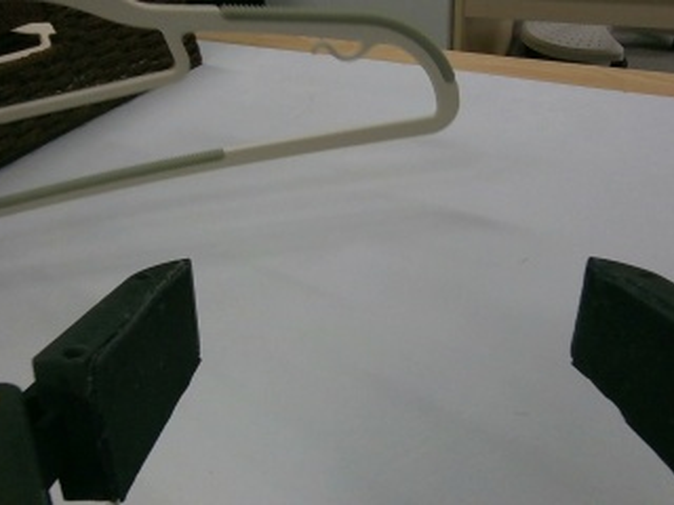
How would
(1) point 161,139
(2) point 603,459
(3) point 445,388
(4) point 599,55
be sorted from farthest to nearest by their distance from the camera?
(4) point 599,55
(1) point 161,139
(3) point 445,388
(2) point 603,459

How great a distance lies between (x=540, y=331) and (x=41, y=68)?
44.5cm

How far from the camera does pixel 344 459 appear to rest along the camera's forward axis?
0.180 metres

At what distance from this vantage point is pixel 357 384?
204 mm

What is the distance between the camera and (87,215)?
332 millimetres

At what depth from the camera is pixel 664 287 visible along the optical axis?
0.264 feet

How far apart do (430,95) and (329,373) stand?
284mm

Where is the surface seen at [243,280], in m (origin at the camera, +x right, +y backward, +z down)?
(-0.053, -0.263, 0.016)

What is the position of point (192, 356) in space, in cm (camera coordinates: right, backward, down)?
(-3.1, -9.8, 2.2)

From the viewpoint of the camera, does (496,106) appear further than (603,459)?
Yes

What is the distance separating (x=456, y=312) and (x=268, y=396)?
98 millimetres

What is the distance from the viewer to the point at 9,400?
0.064m

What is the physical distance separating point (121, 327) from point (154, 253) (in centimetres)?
23.4

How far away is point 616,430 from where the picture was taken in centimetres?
17.3

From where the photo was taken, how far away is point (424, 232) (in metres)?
0.272

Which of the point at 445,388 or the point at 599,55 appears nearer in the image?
the point at 445,388

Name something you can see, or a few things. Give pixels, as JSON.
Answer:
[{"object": "held hanger", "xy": [321, 144]}]

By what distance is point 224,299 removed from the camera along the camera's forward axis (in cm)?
25.4
